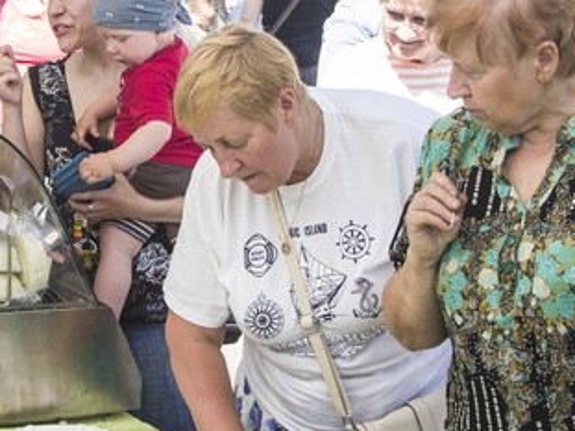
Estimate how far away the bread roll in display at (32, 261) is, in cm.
319.7
